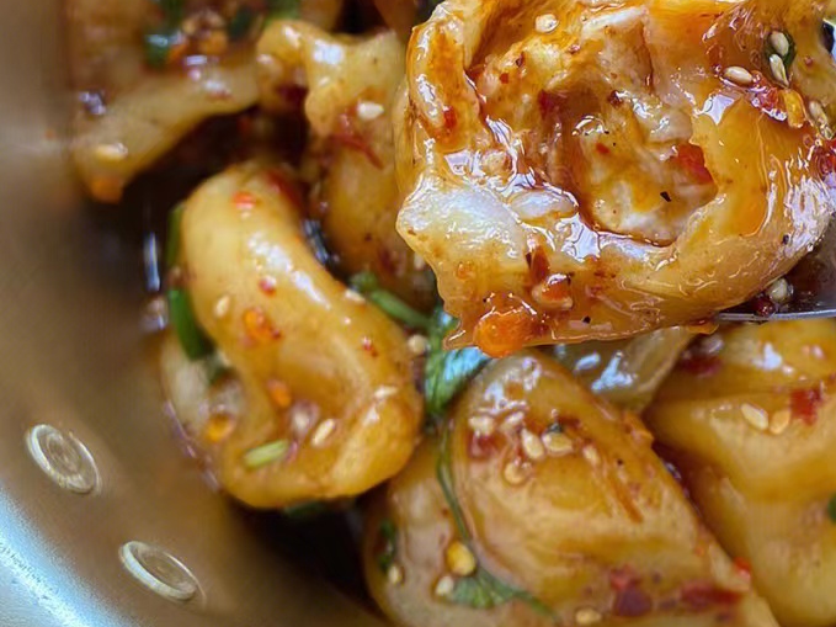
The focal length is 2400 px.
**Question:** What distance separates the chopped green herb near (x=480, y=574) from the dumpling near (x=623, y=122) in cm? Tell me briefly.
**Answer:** Approximately 5.4 cm.

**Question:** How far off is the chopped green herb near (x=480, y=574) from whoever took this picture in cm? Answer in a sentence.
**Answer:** It's 25.4 cm away.

